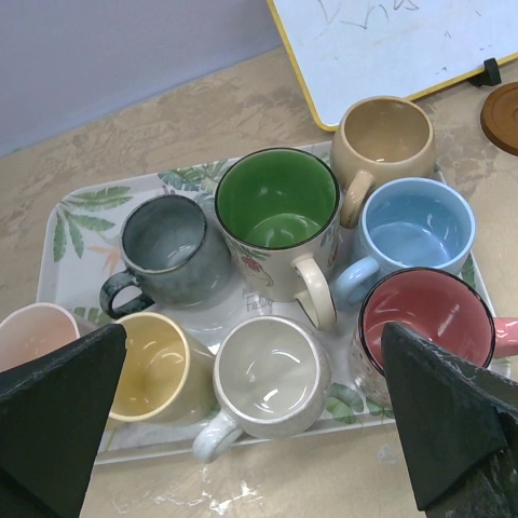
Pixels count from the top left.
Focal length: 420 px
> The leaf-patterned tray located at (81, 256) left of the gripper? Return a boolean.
True
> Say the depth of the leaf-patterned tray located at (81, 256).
18.7 inches
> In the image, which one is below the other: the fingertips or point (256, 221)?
The fingertips
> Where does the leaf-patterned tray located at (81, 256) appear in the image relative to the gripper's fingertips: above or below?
Above
